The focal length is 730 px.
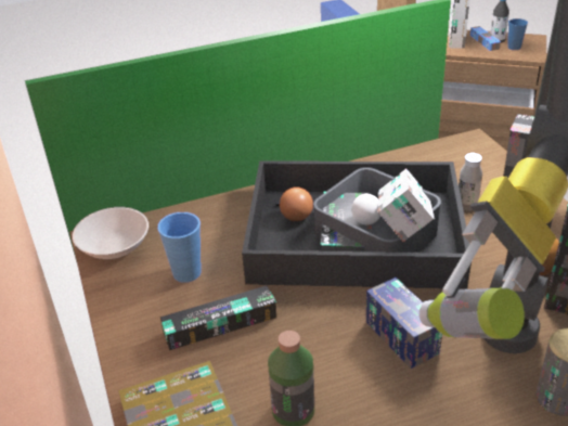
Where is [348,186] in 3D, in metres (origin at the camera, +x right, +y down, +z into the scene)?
(0.130, -0.052, 1.462)

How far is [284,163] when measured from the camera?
1.512 meters

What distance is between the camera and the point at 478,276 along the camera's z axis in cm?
131.8

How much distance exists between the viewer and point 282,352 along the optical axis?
1011mm

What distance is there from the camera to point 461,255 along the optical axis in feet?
4.114

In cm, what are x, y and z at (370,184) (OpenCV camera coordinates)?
(17.7, -5.8, 149.2)

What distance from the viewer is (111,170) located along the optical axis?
1654 mm

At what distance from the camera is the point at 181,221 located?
1330mm

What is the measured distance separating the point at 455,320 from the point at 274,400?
37.9cm

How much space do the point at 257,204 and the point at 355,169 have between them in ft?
0.747

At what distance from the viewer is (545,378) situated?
1.051 meters

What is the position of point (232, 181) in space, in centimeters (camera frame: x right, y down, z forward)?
(-12.7, -7.8, 179.3)

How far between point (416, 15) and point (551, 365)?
972 millimetres

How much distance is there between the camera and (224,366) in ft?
3.853

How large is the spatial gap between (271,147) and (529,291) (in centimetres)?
83.3

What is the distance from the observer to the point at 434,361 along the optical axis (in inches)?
45.84
